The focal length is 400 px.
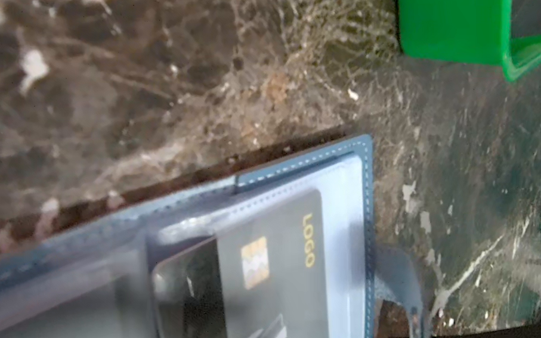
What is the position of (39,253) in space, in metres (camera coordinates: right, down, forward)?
(-0.039, 0.014, 0.071)

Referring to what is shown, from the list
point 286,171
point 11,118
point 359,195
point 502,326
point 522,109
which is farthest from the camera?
point 502,326

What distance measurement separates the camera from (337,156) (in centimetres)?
12.4

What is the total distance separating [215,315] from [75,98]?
5.2 cm

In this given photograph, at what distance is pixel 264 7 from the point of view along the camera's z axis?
105 mm

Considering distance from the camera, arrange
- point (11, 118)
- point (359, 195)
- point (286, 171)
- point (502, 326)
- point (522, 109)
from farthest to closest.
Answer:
point (502, 326) → point (522, 109) → point (359, 195) → point (286, 171) → point (11, 118)

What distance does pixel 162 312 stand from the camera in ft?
0.270

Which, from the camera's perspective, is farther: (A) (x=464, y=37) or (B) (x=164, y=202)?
(A) (x=464, y=37)

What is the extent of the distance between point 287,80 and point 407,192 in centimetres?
8.5

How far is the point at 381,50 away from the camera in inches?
5.68

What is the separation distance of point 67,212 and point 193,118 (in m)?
0.032

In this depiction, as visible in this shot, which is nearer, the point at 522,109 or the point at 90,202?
the point at 90,202

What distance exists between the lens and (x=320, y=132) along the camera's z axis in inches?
4.96

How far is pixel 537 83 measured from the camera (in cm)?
29.2

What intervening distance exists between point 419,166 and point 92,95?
0.457 feet

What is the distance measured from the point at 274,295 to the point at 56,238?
2.14 inches

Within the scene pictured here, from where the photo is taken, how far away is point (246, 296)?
9.9 cm

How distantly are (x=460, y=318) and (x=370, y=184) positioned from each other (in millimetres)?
150

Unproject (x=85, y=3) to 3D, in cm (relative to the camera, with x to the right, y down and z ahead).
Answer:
(-3.4, -2.8, 7.6)

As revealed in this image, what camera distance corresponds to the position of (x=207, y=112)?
0.097 metres

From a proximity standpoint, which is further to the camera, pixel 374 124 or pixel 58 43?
pixel 374 124

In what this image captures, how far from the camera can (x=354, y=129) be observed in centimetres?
13.8

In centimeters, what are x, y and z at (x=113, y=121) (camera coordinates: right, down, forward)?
(-3.1, -0.9, 8.2)
